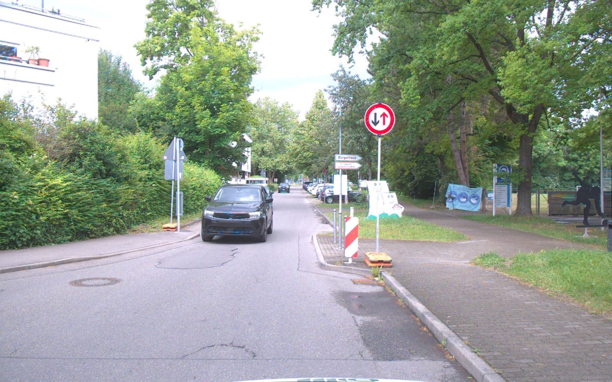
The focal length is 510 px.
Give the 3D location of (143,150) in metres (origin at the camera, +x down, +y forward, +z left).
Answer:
(-1.26, 17.96, 5.86)

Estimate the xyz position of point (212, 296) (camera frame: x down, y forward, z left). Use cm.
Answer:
(148, 735, 140)

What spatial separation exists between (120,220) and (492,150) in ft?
153

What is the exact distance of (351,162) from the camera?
87.7 ft

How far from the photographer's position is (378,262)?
31.3 ft

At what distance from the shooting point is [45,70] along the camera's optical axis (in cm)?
1919

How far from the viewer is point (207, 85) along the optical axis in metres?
31.0

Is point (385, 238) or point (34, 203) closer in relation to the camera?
point (34, 203)

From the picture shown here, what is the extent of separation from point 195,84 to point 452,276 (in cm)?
2617

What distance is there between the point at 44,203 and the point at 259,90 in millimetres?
27469

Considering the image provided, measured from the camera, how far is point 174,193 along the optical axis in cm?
1689

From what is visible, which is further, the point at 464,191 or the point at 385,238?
the point at 464,191

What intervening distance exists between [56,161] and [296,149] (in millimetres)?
52892

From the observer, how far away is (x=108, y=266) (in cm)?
982

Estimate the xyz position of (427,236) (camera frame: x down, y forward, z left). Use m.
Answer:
(1.56, 17.45, -3.96)

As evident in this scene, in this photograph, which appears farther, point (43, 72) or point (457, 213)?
point (457, 213)

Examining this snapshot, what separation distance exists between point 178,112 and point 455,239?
19735 mm

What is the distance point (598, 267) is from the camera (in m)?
7.70

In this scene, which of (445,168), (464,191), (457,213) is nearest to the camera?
(457,213)

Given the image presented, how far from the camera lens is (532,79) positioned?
16.4 m

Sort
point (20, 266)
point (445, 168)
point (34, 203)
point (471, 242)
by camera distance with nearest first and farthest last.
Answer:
point (20, 266) → point (34, 203) → point (471, 242) → point (445, 168)

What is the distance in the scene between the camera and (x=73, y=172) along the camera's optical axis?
1385 centimetres

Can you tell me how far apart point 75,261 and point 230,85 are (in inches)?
897
